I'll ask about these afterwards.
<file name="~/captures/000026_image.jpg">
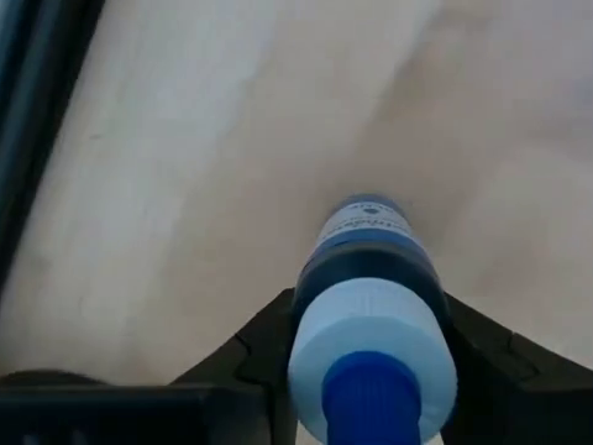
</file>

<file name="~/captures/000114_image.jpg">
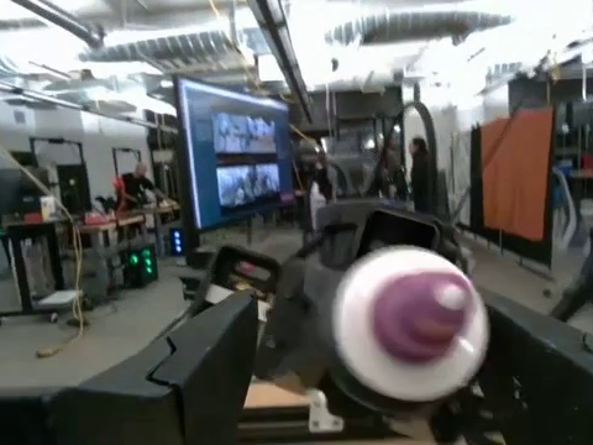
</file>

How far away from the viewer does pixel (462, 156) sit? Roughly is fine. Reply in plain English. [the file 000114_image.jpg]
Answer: It's about 5196 millimetres away.
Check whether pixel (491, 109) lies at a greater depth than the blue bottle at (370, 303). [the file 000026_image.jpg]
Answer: Yes.
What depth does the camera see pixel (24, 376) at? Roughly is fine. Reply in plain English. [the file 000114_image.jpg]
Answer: About 2613 millimetres from the camera.
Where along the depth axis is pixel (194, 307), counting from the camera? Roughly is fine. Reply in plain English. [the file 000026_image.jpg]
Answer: Somewhere near 181 millimetres.
